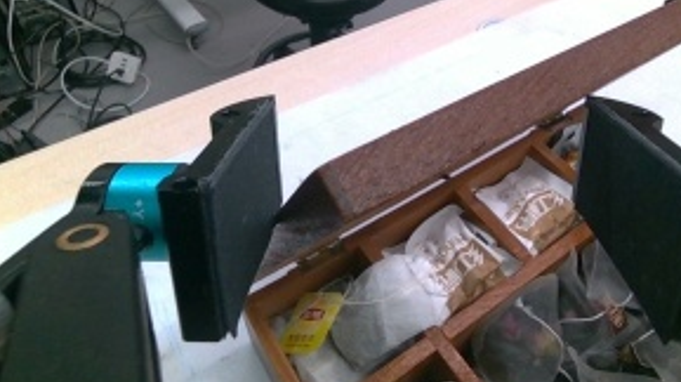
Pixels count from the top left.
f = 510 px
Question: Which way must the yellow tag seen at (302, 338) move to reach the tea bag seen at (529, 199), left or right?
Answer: Right

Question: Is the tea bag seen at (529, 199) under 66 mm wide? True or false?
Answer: True

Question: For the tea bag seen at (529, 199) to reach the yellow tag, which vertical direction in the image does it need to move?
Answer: Down

